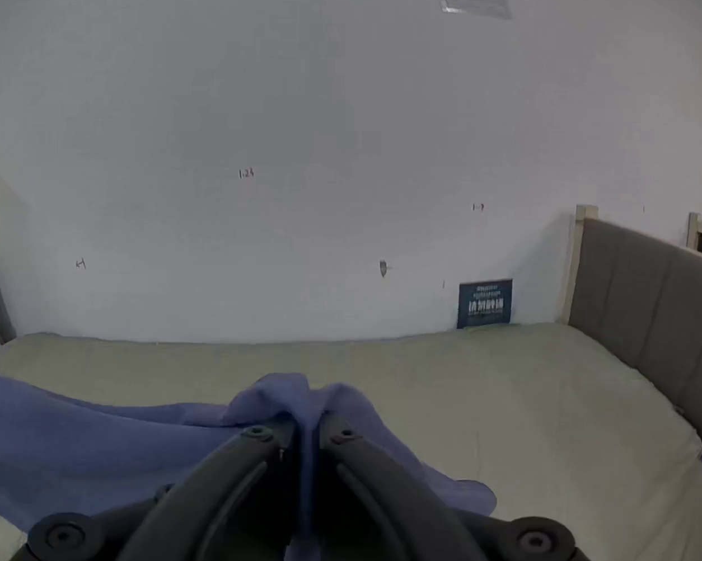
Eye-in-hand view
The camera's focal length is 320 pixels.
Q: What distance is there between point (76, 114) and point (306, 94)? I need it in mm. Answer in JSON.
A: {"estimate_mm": 729}
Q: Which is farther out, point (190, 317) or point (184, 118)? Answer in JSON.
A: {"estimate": "point (190, 317)"}
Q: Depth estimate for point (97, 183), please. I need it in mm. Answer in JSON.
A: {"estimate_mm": 715}
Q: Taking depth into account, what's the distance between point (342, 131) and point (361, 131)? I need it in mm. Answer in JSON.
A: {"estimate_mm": 48}
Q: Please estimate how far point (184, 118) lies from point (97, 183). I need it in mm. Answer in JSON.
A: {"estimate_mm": 353}
